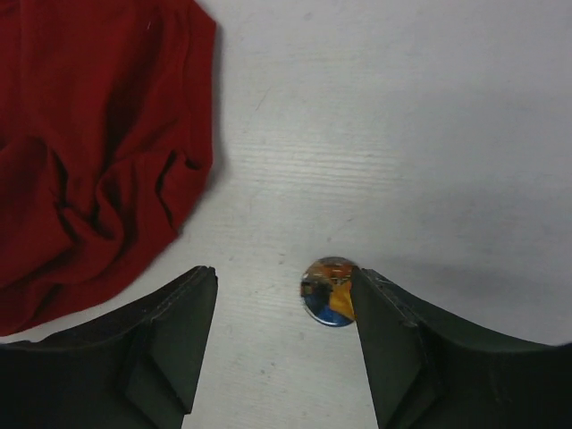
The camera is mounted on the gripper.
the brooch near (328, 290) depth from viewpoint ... 21.8 cm.
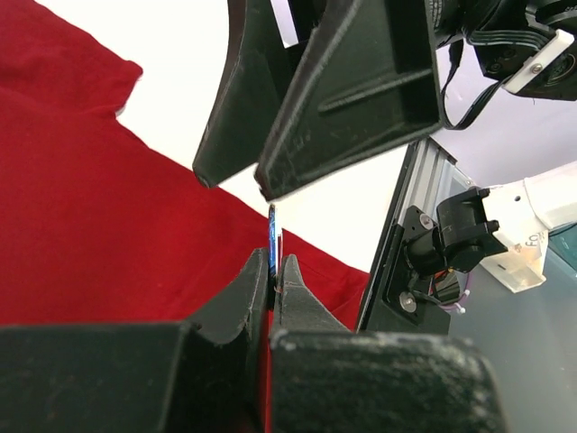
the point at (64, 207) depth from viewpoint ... 34.5 cm.
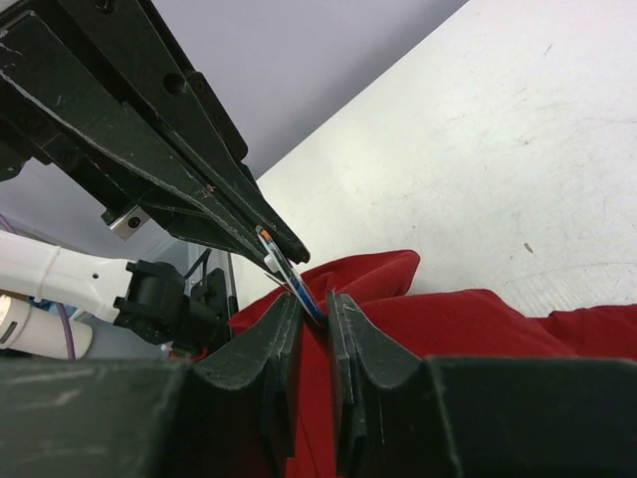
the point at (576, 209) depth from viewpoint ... 34.4 cm.
